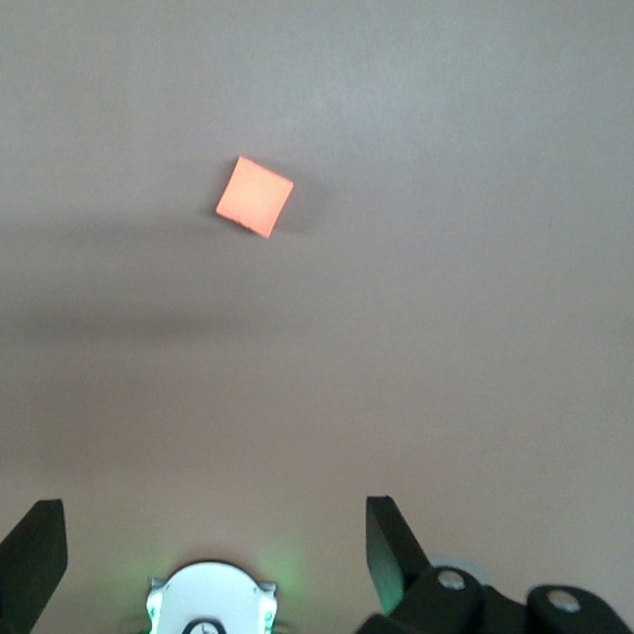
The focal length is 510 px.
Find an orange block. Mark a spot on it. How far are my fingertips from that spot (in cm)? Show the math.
Where the fingertips would meet: pixel (216, 505), depth ≈ 16.4 cm
Orange block: pixel (256, 192), depth ≈ 53.6 cm
Forward = object depth - fingertip depth = 53.6 - 16.4 = 37.2 cm
Right of the fingertips ≈ 1.8 cm
Down from the fingertips ≈ -19.3 cm
Straight-line distance = sqrt(forward^2 + right^2 + down^2) = sqrt(37.2^2 + 1.8^2 + (-19.3)^2) = 41.9 cm
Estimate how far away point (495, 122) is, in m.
0.545
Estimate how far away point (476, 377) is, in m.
0.639
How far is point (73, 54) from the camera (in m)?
0.535
